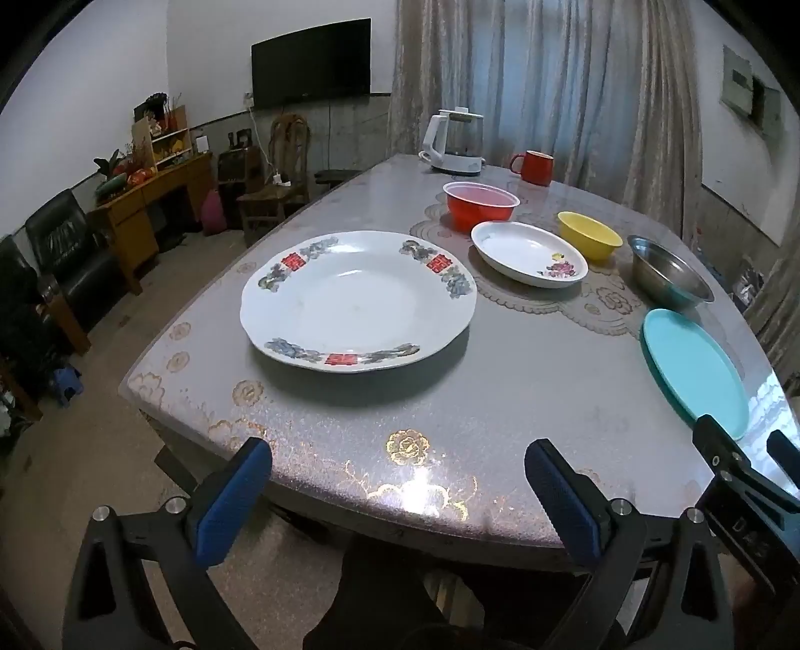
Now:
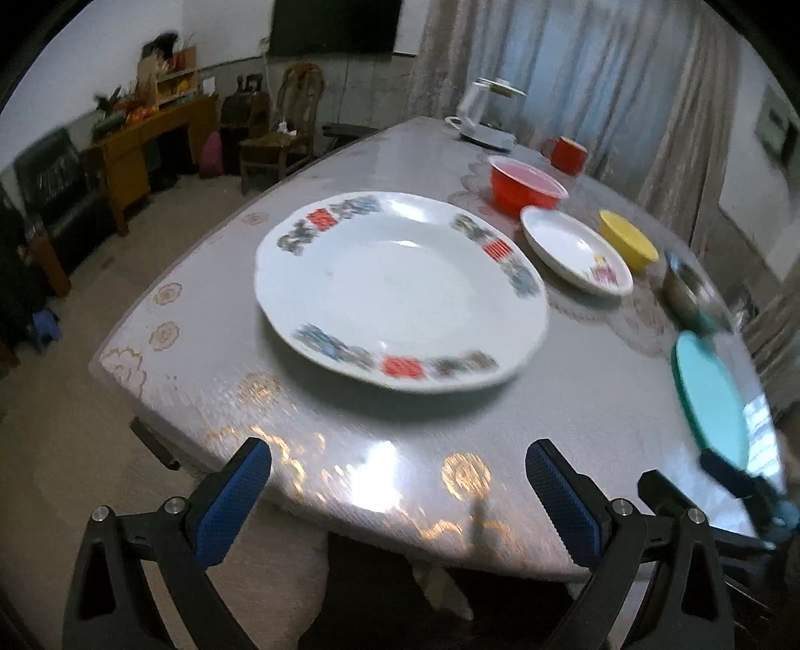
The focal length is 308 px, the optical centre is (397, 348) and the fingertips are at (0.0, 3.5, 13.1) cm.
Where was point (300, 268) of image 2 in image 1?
[277, 302]
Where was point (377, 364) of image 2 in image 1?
[323, 359]
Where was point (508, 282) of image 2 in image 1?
[445, 288]
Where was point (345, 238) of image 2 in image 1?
[312, 274]
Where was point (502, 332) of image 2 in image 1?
[434, 328]
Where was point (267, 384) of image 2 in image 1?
[253, 388]
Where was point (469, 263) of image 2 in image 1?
[413, 279]
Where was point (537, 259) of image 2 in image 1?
[488, 267]
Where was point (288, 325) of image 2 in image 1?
[263, 340]
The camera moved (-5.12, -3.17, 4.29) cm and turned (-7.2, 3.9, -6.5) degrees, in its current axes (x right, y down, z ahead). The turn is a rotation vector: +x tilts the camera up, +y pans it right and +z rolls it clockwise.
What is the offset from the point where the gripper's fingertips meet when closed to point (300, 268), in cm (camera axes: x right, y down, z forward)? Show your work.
Match in image 1: (277, 302)
Lens distortion: too large to triangulate
Depth by eye ≈ 20.1 cm
Right of the camera ≈ -6.7 cm
Down from the camera ≈ -5.5 cm
Offset = (right, down, depth) - fingertips = (-6.7, -5.5, 20.1) - (0.0, 3.5, 13.1) = (-6.7, -9.0, 7.0) cm
Would closing now pinch that exact spot? no
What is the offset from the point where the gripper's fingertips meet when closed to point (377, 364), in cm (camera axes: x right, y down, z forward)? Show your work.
Match in image 1: (323, 359)
Lens distortion: small
Without the rotation = (323, 359) rotated by (7.2, -3.9, 6.5) degrees = (301, 310)
Parallax in x = 301 - 377 = -76 px
Pixels from centre = 301 - 397 = -96 px
Depth = (focal length × move right - pixels from centre × move ahead) / parallax = (308 × (-5.12) - (-96) × 4.29) / (-76) = (-1576.96 - (-411.84)) / (-76) = -1165.12 / (-76) = 15.3 cm
Right of the camera = (x - centre x) × depth / focal length = (377 - 397) × 15.3 / 308 = -1.0 cm
Down from the camera = (y - centre y) × depth / focal length = (364 - 348) × 15.3 / 308 = 0.8 cm
Offset = (right, down, depth) - fingertips = (-1.0, 0.8, 15.3) - (0.0, 3.5, 13.1) = (-1.0, -2.7, 2.2) cm
Would closing now pinch that exact spot? no
